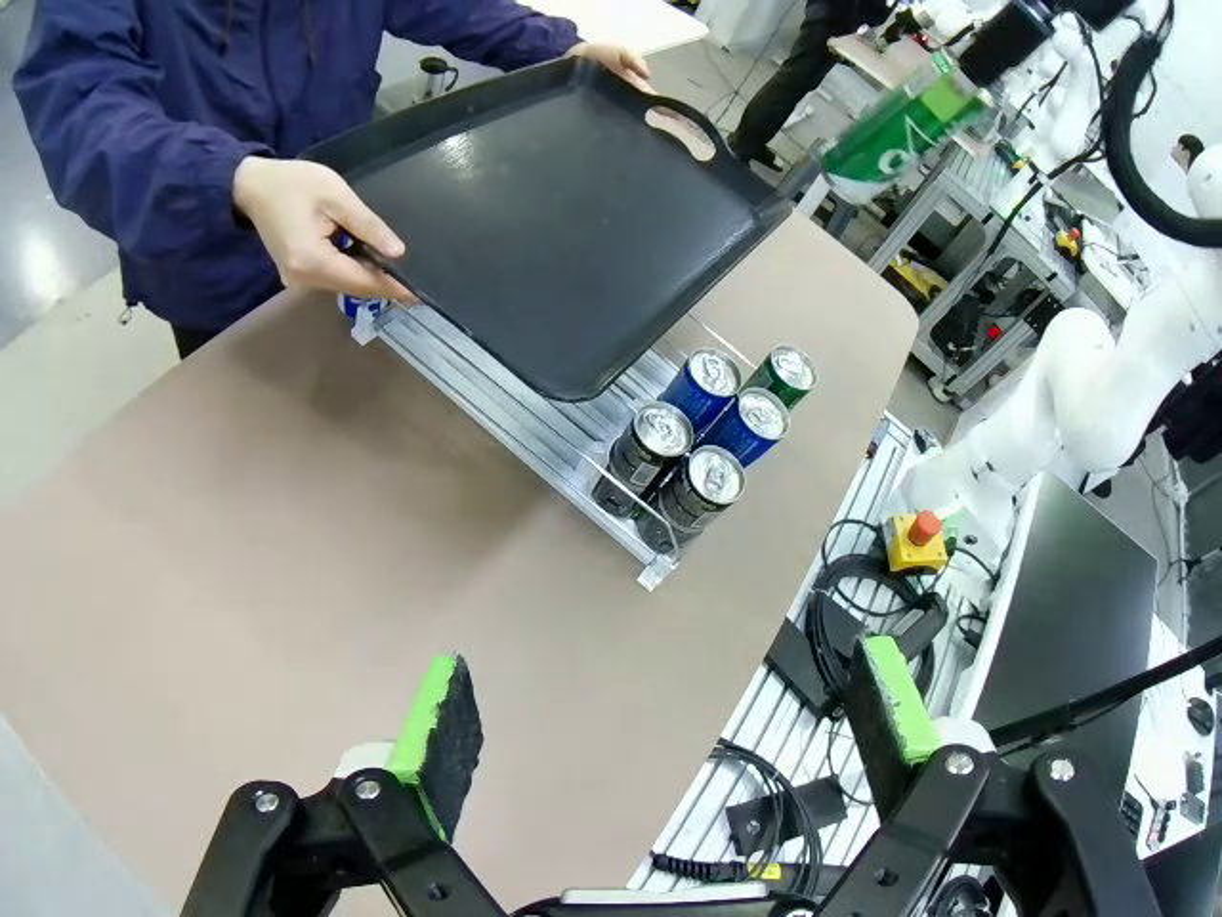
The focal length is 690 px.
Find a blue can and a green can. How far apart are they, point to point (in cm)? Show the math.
Blue can: at (753, 425), depth ≈ 56.9 cm
Green can: at (787, 373), depth ≈ 61.3 cm
Gap in the image plane ≈ 6.6 cm
Depth gap = 61.3 − 56.9 = 4.4 cm
Straight-line distance = √(gap in the image plane² + depth gap²) = √(6.6² + 4.4²) = 7.9 cm
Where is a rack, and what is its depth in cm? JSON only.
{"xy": [562, 438], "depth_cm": 65.9}
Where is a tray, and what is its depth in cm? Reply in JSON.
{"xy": [566, 205], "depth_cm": 58.3}
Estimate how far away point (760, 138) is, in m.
2.36
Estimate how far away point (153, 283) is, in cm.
65.6
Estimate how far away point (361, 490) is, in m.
0.57
